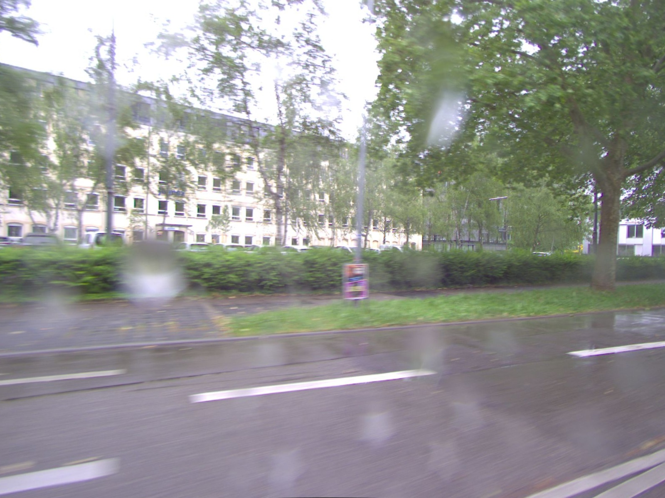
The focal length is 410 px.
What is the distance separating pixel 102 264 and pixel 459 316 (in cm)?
966

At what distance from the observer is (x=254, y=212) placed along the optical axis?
60239 millimetres

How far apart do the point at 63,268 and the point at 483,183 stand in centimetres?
4127

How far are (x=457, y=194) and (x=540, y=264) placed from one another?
2091cm

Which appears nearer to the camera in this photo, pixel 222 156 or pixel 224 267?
pixel 224 267

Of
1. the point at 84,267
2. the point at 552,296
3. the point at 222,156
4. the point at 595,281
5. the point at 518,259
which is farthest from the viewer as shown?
the point at 518,259

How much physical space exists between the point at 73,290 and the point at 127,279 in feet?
4.38

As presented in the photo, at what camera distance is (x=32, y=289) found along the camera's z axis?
10595 mm

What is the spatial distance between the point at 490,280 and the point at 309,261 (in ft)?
34.8

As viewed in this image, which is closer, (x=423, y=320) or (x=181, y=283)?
(x=423, y=320)

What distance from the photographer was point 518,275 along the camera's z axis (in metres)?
22.1

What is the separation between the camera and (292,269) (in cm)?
1423

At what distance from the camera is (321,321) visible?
8.96 metres

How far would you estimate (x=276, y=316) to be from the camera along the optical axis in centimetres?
888

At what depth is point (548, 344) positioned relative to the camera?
24.6 ft

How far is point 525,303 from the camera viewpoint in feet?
39.8

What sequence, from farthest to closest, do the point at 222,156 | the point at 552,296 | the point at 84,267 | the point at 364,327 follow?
the point at 222,156 > the point at 552,296 > the point at 84,267 > the point at 364,327

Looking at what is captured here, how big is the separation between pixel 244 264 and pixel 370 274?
5.14 metres

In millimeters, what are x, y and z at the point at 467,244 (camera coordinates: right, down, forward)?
(6829, -214, 20696)

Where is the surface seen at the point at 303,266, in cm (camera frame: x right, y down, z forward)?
(-103, 60, 1452)

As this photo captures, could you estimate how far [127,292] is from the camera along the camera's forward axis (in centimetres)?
1160

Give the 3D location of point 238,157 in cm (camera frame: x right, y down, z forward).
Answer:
(-357, -333, 1550)

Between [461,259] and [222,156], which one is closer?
[222,156]
